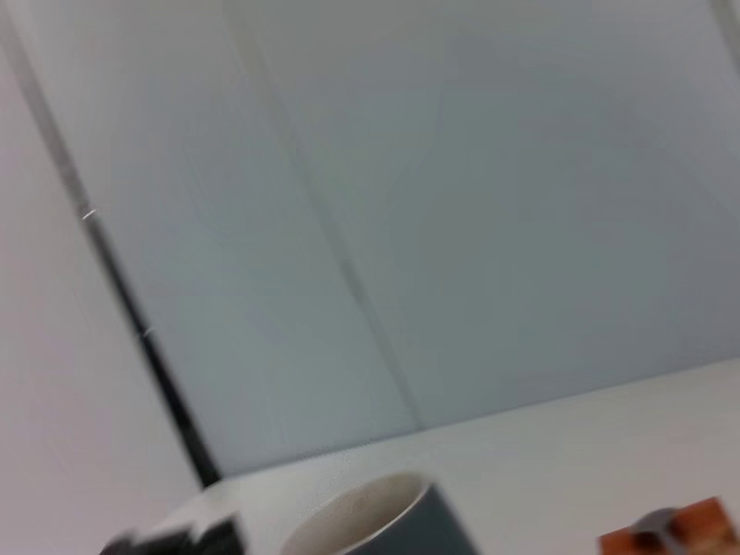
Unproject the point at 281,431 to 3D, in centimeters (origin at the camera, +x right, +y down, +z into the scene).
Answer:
(-12.4, 19.7, 90.5)

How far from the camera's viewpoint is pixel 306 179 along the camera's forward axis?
2.486 feet

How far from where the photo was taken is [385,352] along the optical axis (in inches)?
29.86

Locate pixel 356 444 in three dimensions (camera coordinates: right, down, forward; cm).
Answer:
(-2.5, 19.6, 82.8)

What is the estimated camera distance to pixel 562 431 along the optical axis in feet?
1.86

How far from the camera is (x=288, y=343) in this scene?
2.784ft

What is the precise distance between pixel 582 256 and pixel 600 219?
0.04 metres

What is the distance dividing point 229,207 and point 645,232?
0.49m

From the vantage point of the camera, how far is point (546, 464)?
518mm

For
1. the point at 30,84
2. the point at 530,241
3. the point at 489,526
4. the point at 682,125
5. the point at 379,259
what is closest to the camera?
the point at 489,526

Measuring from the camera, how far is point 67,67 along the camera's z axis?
0.97m

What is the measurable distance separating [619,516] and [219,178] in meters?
0.61

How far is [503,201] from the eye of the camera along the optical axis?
2.046 ft

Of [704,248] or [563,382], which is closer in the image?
[704,248]

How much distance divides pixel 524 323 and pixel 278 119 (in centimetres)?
34.2

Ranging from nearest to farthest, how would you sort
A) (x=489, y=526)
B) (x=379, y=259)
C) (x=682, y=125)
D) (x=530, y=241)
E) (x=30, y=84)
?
(x=489, y=526) < (x=682, y=125) < (x=530, y=241) < (x=379, y=259) < (x=30, y=84)

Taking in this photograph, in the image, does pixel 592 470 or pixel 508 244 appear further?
pixel 508 244

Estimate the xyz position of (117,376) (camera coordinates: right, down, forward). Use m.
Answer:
(-0.357, 0.133, 0.967)

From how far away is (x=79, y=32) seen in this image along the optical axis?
933mm

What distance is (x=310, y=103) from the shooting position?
72.6 centimetres

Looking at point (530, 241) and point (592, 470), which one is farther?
point (530, 241)

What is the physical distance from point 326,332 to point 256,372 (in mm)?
151

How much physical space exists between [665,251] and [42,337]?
750mm
